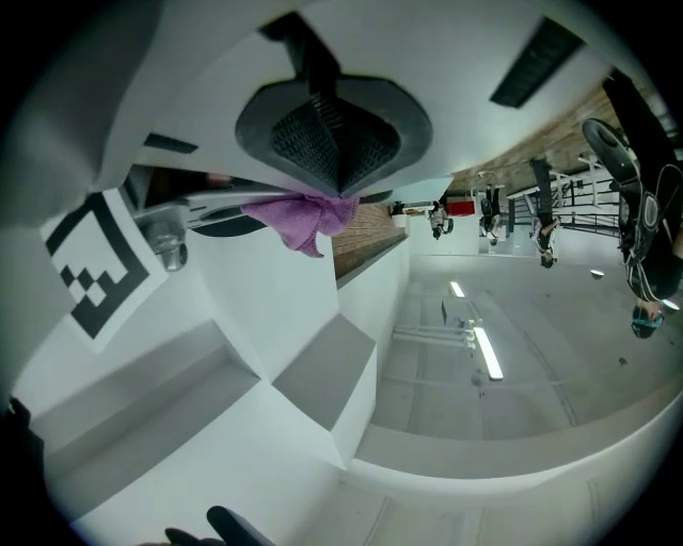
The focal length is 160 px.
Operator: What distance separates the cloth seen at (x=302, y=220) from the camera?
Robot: 12.4cm.
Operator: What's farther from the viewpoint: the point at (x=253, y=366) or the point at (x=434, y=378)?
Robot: The point at (x=434, y=378).
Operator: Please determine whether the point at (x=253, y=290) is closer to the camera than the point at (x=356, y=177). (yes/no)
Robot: No.
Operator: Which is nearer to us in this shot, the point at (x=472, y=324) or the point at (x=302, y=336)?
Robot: The point at (x=302, y=336).
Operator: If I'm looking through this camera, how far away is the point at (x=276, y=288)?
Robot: 39.0cm.
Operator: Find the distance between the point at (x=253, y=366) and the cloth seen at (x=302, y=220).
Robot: 41.1cm.
